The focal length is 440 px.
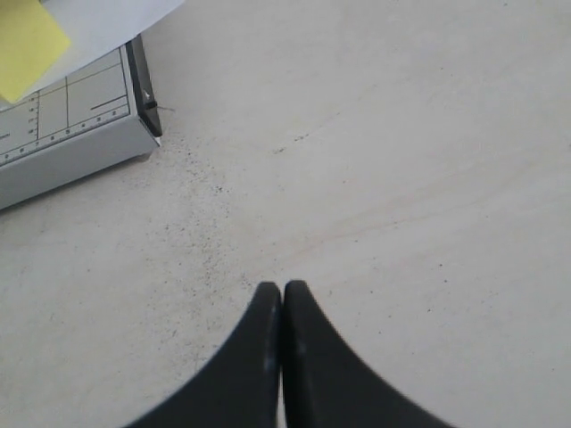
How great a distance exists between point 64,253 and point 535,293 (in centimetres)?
25.2

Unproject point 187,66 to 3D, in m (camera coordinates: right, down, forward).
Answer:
(-0.072, -0.097, 0.331)

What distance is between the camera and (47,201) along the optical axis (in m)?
0.29

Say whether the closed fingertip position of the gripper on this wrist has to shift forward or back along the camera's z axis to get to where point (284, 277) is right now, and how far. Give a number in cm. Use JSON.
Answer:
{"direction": "forward", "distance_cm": 10.5}

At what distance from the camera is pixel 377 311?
8.10 inches

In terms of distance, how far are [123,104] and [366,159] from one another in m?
0.15

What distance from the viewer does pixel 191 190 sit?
0.883 feet

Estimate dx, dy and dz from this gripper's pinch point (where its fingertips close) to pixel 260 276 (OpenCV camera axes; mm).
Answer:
(-12, 11, 109)

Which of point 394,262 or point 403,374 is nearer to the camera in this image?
point 403,374

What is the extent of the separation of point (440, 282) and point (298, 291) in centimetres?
12.1

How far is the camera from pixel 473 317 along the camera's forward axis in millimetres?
195

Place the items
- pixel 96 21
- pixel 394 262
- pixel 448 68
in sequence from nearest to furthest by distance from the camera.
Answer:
pixel 394 262 < pixel 448 68 < pixel 96 21

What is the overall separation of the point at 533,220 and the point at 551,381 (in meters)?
0.07

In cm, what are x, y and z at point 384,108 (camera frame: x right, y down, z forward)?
(6.1, -5.3, 26.6)

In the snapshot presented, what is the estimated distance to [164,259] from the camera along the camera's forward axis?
24.8cm

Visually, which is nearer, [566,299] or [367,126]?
[566,299]

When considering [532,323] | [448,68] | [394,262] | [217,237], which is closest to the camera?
[532,323]

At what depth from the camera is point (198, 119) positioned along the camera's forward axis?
0.981 ft

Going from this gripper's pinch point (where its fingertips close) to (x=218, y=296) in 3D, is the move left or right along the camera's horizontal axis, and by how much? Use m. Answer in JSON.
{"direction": "left", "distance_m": 0.034}

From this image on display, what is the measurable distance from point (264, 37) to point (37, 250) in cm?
21.1

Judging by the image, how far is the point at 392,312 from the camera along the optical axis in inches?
8.03

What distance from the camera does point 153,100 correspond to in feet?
0.97

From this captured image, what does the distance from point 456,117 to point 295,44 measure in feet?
0.42

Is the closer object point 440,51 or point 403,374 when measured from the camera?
point 403,374

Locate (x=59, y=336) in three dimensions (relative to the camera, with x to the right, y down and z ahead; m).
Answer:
(-0.121, 0.076, 0.238)

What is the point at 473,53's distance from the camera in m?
0.27

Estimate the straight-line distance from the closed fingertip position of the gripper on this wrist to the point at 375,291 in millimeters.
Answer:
102
